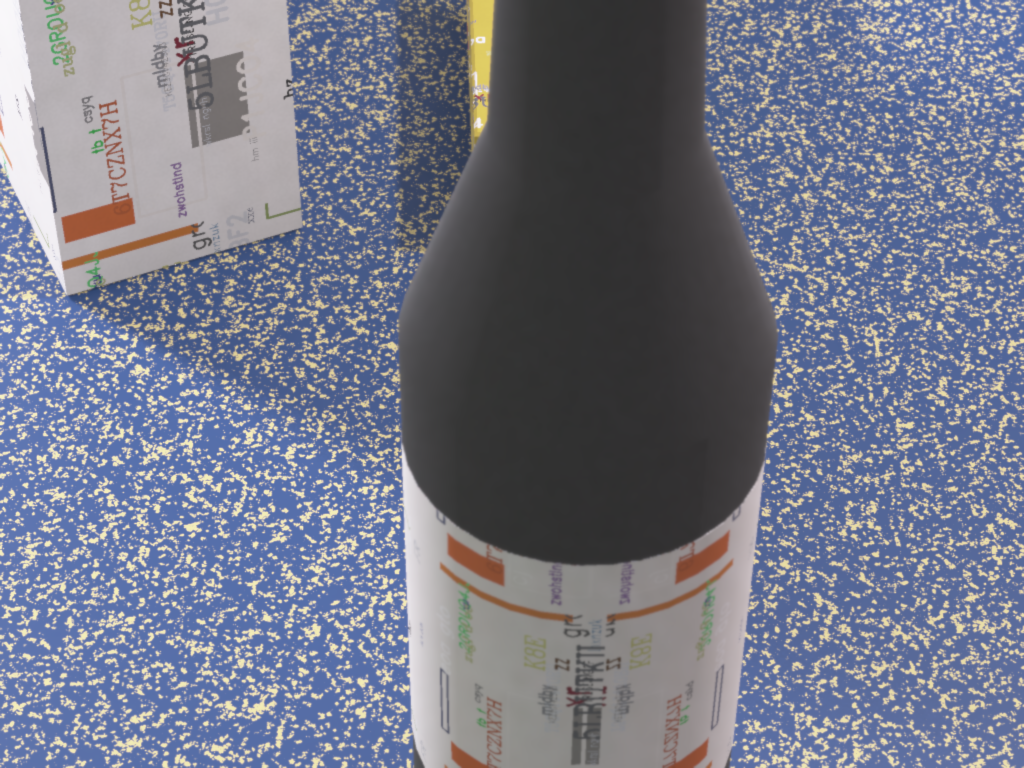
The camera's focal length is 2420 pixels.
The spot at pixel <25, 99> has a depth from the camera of 22.1 inches.
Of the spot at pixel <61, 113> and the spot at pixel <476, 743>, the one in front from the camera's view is the spot at pixel <476, 743>.
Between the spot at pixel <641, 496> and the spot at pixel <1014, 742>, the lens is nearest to the spot at pixel <641, 496>.
